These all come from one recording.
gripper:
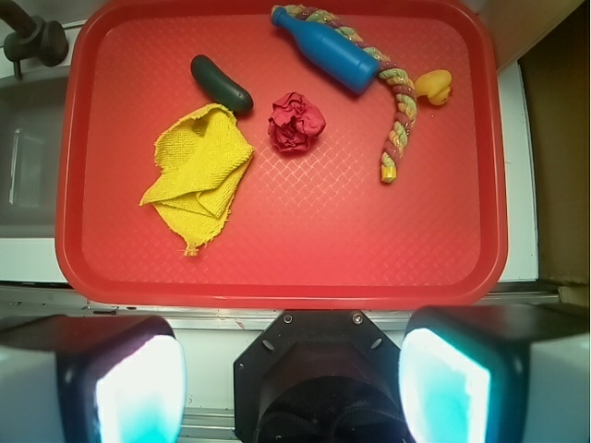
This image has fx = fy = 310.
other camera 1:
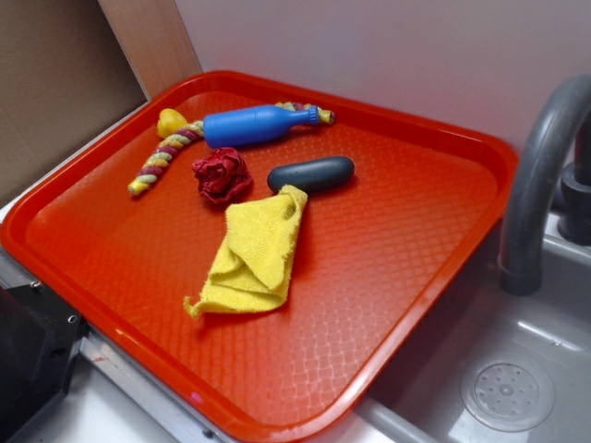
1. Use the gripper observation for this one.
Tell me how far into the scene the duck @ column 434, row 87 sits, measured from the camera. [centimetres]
25.3 centimetres
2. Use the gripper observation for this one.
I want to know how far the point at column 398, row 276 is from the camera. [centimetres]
26.0 centimetres
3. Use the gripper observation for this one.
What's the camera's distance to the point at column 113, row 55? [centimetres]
28.0 centimetres
